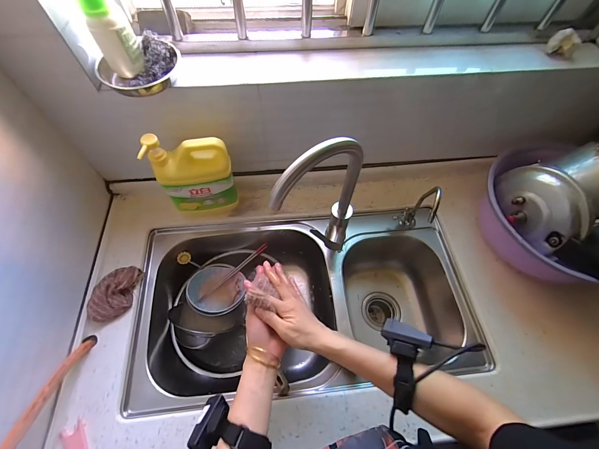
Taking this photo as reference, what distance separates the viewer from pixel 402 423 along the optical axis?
1.730 feet

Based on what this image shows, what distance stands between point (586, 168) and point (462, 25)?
375 millimetres

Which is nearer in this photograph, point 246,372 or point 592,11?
point 246,372

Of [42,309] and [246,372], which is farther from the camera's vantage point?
[42,309]

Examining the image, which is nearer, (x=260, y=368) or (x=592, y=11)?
(x=260, y=368)

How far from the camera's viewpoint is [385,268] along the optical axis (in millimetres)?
849

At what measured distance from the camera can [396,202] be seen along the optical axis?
2.524ft

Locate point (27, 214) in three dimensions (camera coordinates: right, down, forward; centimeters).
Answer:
(-45.6, -1.7, 48.1)

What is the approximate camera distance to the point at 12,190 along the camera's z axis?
1.495 feet

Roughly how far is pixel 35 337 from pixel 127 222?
0.287 m

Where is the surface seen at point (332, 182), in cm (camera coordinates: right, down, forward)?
(8.8, -11.4, 76.8)

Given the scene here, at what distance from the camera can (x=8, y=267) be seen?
44.2cm

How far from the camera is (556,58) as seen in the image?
0.576m

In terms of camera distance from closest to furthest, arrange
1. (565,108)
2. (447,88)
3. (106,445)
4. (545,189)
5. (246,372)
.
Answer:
1. (246,372)
2. (106,445)
3. (545,189)
4. (447,88)
5. (565,108)

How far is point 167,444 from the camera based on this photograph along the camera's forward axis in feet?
1.628

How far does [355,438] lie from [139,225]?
2.058 feet

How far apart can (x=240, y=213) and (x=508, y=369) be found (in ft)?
2.186

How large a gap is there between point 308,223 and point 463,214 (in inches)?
15.27

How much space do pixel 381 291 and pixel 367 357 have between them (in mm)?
469

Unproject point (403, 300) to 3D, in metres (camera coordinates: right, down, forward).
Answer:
(0.298, 0.218, 0.818)

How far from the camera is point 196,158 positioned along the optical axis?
1.825 feet

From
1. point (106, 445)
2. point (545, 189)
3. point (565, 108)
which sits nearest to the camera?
point (106, 445)

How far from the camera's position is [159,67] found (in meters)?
0.475
